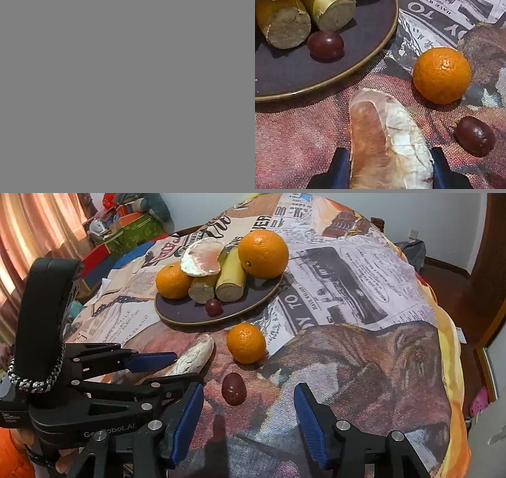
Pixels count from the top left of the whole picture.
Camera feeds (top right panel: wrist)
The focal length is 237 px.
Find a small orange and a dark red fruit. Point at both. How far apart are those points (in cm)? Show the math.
Small orange: at (441, 75), depth ≈ 13.8 cm
Dark red fruit: at (325, 46), depth ≈ 15.0 cm
Difference in the image plane ≈ 7.6 cm
Depth difference = 15.0 - 13.8 = 1.2 cm
Distance = √(difference in the image plane² + depth difference²) = √(7.6² + 1.2²) = 7.7 cm
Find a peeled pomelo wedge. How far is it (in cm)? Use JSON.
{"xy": [385, 185], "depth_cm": 10.1}
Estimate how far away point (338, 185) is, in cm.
9.1
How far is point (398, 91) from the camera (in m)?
0.155
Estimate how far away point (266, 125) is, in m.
0.124
